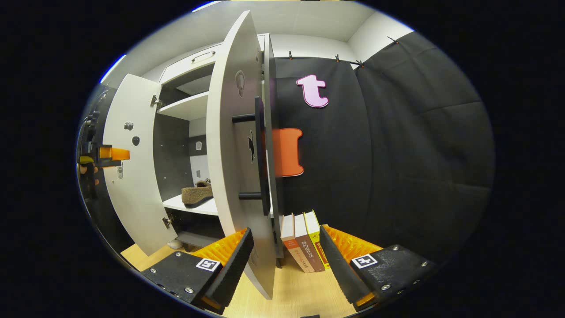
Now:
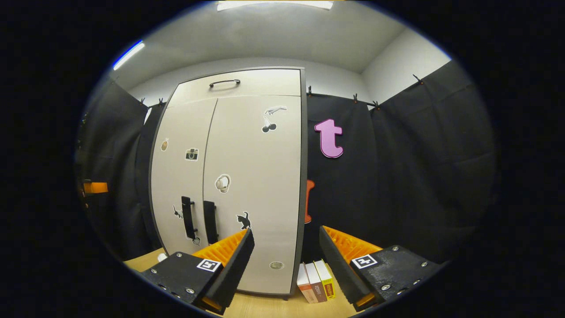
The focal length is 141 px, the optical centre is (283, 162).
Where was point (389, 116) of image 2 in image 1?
[372, 71]
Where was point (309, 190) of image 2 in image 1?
[297, 138]
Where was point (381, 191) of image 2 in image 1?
[375, 141]
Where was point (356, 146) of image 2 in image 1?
[342, 97]
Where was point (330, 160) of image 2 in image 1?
[315, 109]
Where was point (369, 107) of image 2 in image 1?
[353, 66]
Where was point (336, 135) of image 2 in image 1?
[319, 87]
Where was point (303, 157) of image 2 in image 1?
[268, 88]
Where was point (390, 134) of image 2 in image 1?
[376, 86]
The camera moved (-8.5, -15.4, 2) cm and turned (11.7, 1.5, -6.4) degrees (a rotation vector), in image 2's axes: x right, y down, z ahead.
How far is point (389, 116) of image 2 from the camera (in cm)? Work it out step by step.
Same point in image 1: (372, 71)
Lens distortion: too large to triangulate
Depth by eye ≈ 80.2 cm
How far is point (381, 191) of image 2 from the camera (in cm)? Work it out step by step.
Same point in image 1: (375, 141)
Lens distortion: too large to triangulate
Depth by eye ≈ 78.3 cm
